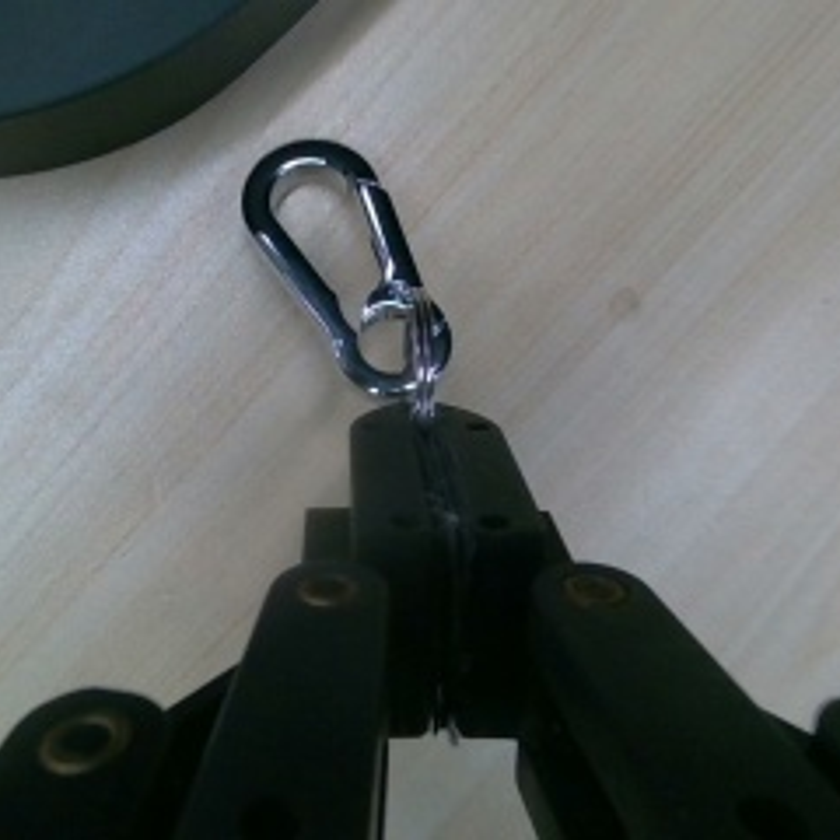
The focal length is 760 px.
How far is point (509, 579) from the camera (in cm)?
8.1
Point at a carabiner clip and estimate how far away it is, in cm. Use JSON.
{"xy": [313, 155], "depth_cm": 13.0}
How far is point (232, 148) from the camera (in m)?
0.13
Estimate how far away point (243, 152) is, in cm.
13.0
